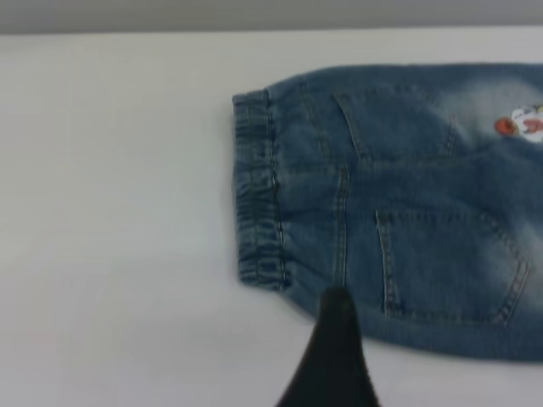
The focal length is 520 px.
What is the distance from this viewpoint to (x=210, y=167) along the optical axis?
56.5cm

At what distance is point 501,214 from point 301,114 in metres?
0.237

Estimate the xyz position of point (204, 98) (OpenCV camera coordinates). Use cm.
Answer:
(-8.8, -13.5, 63.0)

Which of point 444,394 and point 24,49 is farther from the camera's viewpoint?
point 24,49

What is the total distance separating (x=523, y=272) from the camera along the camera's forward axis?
48.0 centimetres

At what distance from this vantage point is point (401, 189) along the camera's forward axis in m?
0.536

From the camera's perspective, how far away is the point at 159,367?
1.424 feet

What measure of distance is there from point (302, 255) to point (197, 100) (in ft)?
0.831

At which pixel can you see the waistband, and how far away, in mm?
[259,195], 525 mm

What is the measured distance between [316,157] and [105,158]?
228 mm

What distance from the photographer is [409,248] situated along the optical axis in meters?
0.497

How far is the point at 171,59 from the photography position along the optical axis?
0.669m

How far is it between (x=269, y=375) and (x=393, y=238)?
176mm

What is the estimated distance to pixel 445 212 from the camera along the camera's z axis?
51.5 cm

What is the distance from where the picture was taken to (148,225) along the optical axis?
0.516m

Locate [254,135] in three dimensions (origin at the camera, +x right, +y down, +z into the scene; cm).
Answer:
(-2.5, -8.3, 57.6)
